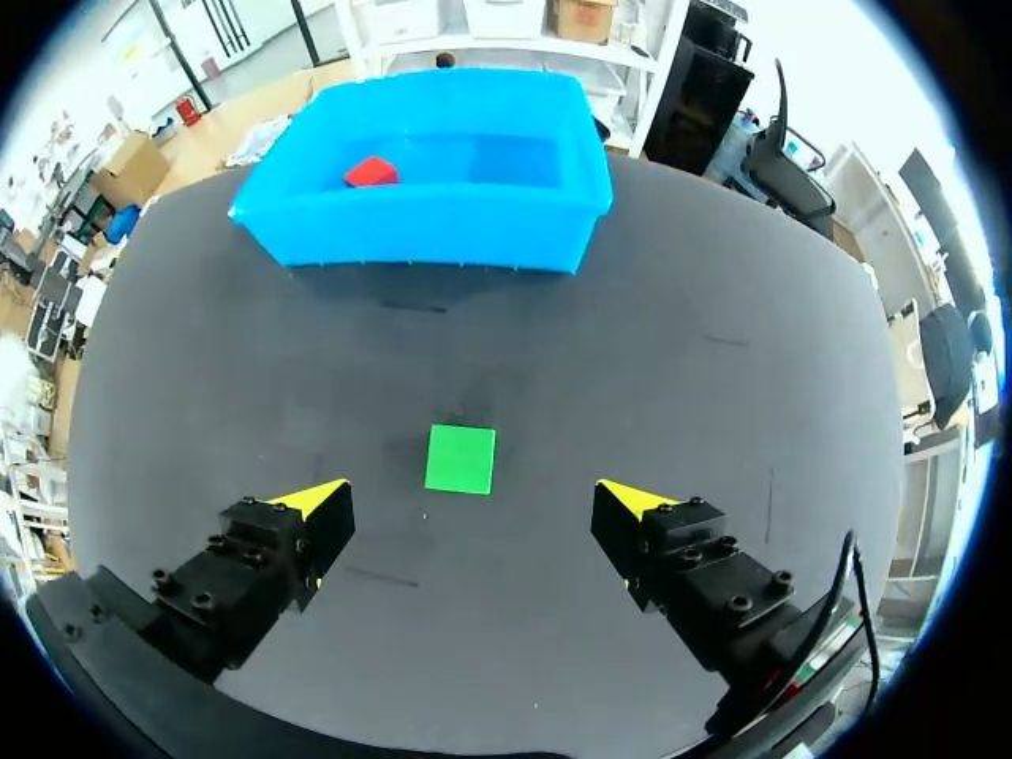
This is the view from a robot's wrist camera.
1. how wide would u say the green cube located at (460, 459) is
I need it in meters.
Approximately 0.029 m.
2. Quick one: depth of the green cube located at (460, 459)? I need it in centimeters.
About 14.0 cm from the camera.
